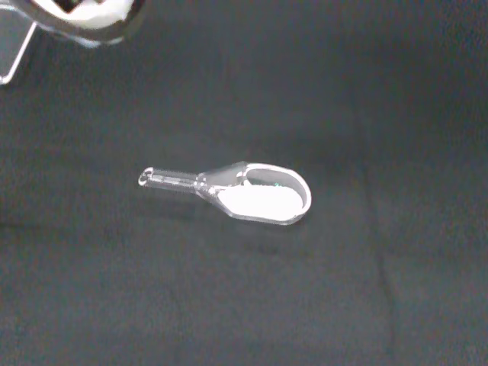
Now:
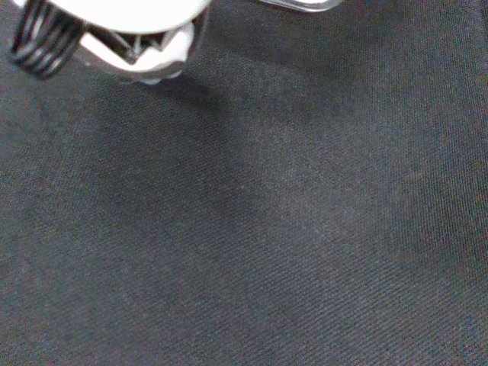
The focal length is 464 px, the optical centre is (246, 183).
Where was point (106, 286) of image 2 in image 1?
out of view
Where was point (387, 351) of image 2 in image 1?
out of view
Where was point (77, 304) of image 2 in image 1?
out of view
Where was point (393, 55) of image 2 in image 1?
[328, 238]
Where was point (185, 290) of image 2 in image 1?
out of view
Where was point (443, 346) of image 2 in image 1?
out of view
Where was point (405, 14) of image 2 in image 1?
[332, 213]
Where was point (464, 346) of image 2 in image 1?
out of view
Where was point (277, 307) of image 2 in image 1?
out of view
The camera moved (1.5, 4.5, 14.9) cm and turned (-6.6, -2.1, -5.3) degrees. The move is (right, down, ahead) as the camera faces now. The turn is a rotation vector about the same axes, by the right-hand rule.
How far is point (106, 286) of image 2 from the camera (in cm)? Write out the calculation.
In image 1: out of view, so can't triangulate
Depth by eye ≈ 9.9 cm
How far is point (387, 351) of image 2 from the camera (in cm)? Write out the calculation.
In image 1: out of view, so can't triangulate
Depth by eye ≈ 10.2 cm
